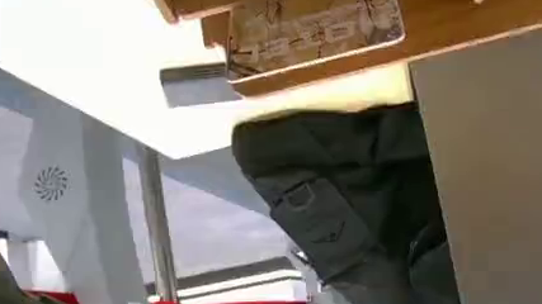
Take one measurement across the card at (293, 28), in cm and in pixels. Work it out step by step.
Real size: about 5.5 cm
Endpoints: (227, 44), (398, 4)
Apparent size = sqrt((398 - 227)^2 + (44 - 4)^2) = 176 px
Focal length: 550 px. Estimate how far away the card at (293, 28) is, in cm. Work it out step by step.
Depth = focal length * real size / apparent size = 550 * 5.5 / 176 = 17.2 cm
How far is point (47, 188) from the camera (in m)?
1.33
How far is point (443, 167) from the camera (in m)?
0.38
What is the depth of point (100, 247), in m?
1.28
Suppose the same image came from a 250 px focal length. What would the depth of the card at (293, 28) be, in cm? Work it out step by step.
Depth = focal length * real size / apparent size = 250 * 5.5 / 176 = 7.8 cm
